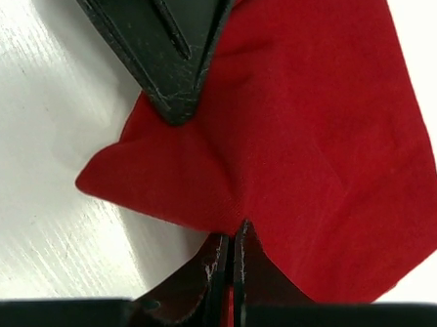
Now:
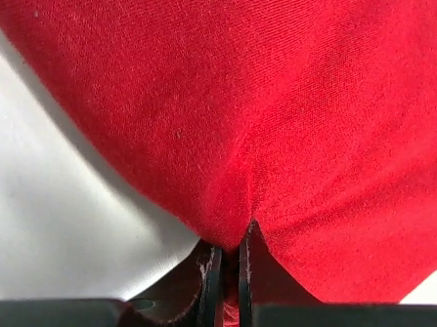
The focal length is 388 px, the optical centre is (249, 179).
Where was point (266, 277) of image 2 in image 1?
on the gripper
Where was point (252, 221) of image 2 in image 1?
moved
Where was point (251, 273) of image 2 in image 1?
on the gripper
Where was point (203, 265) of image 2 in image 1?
on the gripper
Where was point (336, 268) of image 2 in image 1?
hidden
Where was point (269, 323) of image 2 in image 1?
on the gripper
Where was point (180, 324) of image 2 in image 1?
on the gripper
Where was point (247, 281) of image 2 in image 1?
on the gripper
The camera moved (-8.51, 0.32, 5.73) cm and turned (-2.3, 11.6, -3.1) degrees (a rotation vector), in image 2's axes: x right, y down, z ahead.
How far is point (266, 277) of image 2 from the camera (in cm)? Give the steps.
In image 1: it moves with the camera, so can't triangulate
Estimated depth ≈ 8.9 cm
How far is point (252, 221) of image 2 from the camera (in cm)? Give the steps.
In image 1: it moved, so can't triangulate
Estimated depth ≈ 14.0 cm
